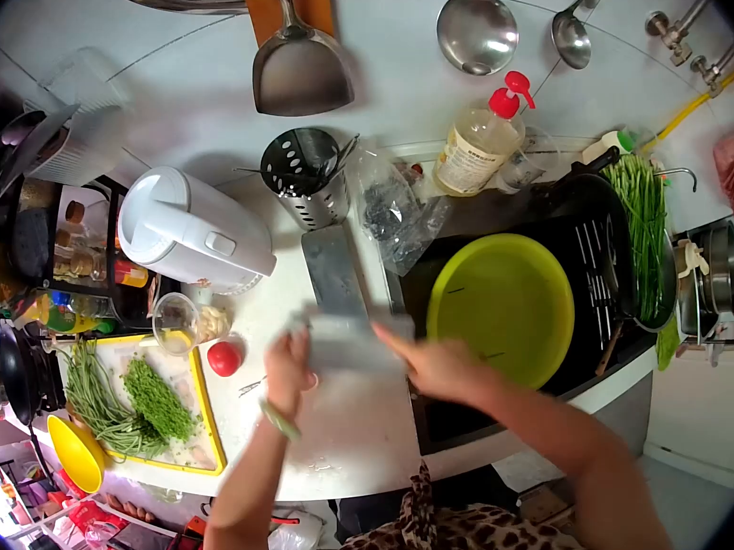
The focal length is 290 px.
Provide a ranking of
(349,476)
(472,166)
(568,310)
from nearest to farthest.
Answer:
1. (472,166)
2. (349,476)
3. (568,310)

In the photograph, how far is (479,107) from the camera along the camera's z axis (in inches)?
12.32

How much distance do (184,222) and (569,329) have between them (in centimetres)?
72.2

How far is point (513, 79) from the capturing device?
239mm

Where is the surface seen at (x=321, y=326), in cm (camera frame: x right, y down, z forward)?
(-6.8, 7.7, 42.8)

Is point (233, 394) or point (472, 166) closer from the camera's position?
point (472, 166)

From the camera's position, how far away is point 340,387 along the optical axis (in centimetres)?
44.8

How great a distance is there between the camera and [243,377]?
17.98 inches

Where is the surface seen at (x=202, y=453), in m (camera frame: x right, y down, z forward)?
(-0.311, 0.344, 0.414)

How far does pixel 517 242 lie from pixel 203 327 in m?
0.611

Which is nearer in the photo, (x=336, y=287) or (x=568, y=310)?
(x=336, y=287)

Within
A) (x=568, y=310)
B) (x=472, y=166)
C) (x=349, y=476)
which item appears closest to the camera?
(x=472, y=166)

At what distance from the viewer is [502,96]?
26.9cm

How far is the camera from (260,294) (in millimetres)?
475

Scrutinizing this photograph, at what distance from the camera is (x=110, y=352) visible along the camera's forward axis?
1.422 ft

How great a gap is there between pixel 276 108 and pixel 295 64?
2.01 inches

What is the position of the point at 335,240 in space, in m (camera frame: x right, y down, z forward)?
(-0.048, -0.054, 0.450)

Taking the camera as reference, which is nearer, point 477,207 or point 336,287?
point 336,287

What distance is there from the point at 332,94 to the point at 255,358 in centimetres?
41.5

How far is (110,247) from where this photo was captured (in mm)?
278

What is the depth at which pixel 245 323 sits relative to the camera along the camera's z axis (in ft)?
1.538

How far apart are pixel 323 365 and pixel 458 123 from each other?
406 mm

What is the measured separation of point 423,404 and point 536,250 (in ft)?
1.275
